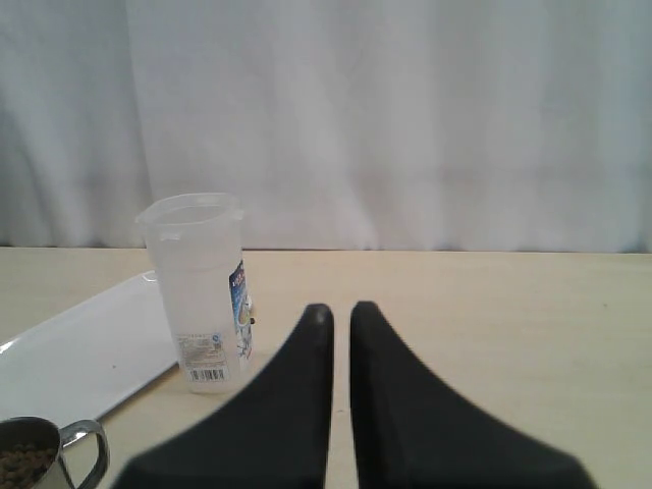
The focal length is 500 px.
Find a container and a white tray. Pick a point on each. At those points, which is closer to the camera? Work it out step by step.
Container: at (191, 229), depth ≈ 38.0 cm
White tray: at (79, 362), depth ≈ 51.2 cm
Depths: 38.0 < 51.2
Closer: container
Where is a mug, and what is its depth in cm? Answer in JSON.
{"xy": [39, 433], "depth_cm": 32.7}
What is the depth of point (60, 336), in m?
0.56
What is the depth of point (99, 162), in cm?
73.6
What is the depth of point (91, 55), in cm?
67.4
